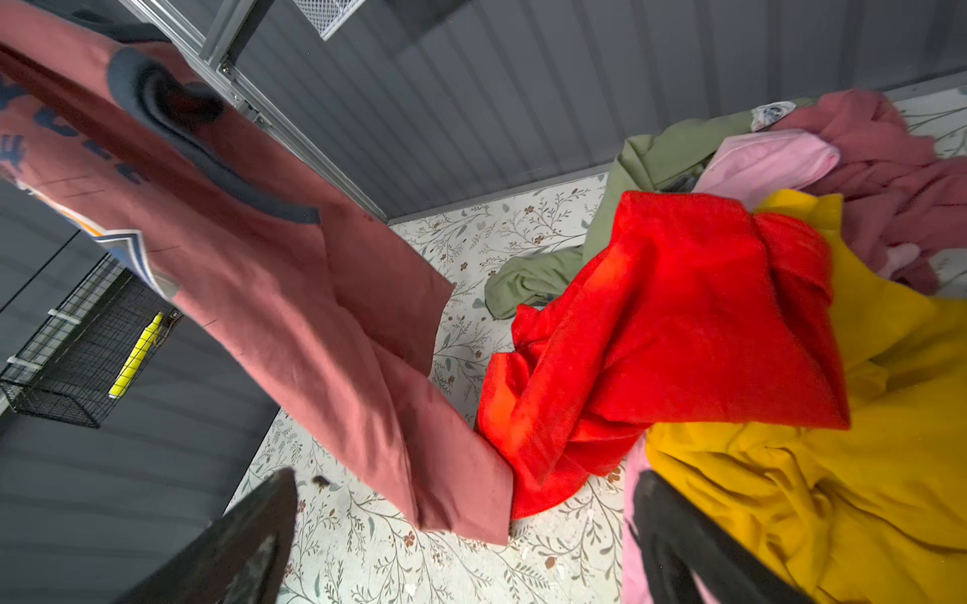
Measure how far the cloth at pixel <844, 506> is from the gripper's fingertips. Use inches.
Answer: The fingertips are 10.6 inches from the cloth at pixel <844, 506>.
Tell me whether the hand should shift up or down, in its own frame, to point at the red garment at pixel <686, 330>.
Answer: To aim directly at the red garment at pixel <686, 330>, the end effector must shift, in its own frame, down.
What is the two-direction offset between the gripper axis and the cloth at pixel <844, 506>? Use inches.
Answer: Aligning the claw with the cloth at pixel <844, 506> in the end effector's frame takes 9.2 inches right and 4.5 inches down.
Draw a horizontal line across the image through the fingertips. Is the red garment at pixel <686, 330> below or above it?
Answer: In the image, the red garment at pixel <686, 330> is above the fingertips.
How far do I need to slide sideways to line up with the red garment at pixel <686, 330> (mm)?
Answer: 138 millimetres right or so.
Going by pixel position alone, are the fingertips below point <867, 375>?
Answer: Yes.
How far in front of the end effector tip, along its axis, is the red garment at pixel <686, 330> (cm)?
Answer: Estimated 11.3 centimetres.
